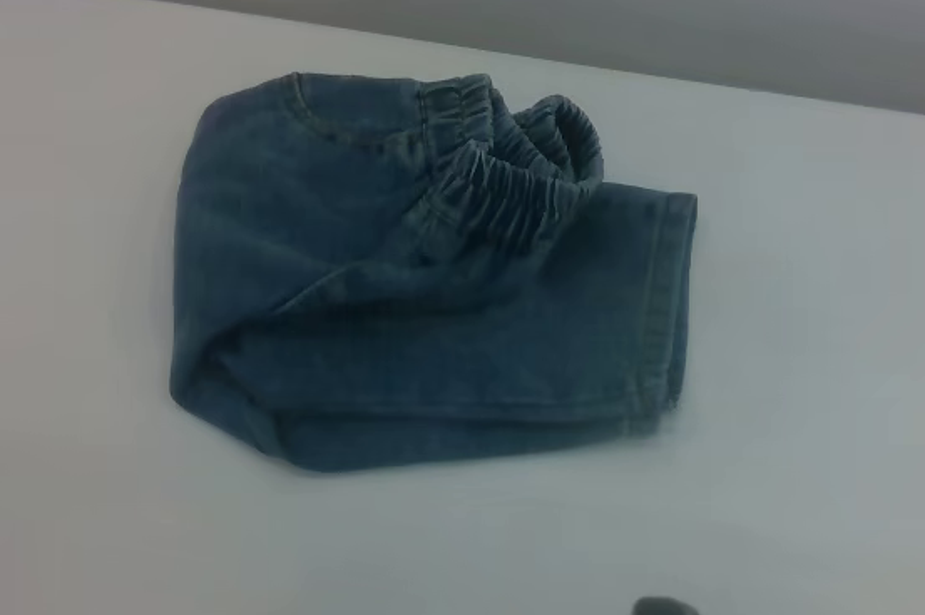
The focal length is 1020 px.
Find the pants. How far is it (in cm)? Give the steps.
Pixel: (417, 320)
Edges: (174, 271), (687, 277)
Span in pixels = √((687 - 174)² + (277 - 271)²) = 513 px
Actual span ≈ 29.5 cm
Depth = focal length · actual span / span in pixels = 1020 · 29.5 / 513 = 58.7 cm
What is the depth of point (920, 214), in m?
0.672
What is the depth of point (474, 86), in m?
0.621
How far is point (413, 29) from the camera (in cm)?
84.1
